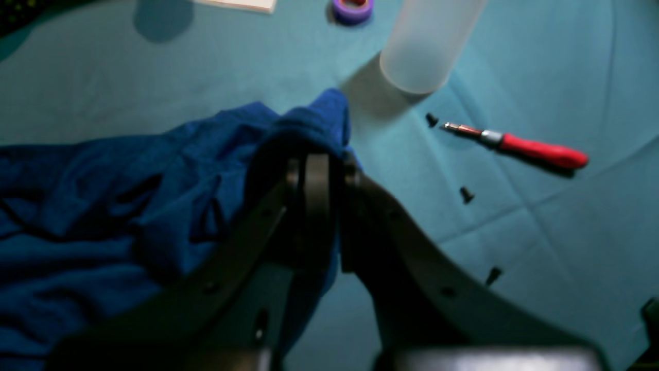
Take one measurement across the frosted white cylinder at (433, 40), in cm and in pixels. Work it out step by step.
Real size: about 6.9 cm
Edges: (396, 21), (459, 53)
Apparent size = sqrt((459 - 396)^2 + (53 - 21)^2) = 71 px
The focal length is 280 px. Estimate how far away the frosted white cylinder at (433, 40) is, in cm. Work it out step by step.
Distance = focal length * real size / apparent size = 280 * 6.9 / 71 = 27.2 cm
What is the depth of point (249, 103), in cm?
29.6
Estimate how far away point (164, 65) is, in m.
0.308
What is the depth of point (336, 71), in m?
0.323
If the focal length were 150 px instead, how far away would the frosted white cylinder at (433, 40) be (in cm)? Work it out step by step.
Distance = focal length * real size / apparent size = 150 * 6.9 / 71 = 14.6 cm
